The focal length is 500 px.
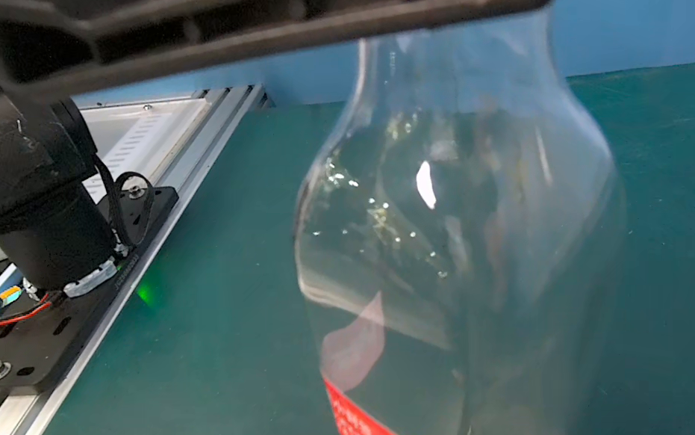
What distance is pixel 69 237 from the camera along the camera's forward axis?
38.8 cm

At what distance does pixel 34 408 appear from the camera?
1.144ft

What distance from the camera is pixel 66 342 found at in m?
0.373

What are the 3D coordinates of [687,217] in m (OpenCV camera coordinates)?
(0.252, 0.000, 0.335)

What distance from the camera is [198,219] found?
0.478 meters

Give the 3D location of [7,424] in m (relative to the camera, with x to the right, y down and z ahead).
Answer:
(-0.204, 0.120, 0.344)

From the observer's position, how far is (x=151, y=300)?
1.334 ft

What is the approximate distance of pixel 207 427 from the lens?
0.997 feet

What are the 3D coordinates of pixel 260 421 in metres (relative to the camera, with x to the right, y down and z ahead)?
(-0.047, 0.110, 0.298)

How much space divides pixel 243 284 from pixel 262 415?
0.378ft

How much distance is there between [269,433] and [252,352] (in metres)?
0.062

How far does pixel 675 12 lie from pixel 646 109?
12.1 centimetres

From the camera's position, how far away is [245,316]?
36.7 centimetres

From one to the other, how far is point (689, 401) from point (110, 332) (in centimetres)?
37.7

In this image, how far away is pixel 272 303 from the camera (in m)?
0.371

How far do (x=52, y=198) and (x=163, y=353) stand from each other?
120 millimetres

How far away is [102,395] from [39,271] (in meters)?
0.103

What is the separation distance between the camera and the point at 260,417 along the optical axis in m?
0.299
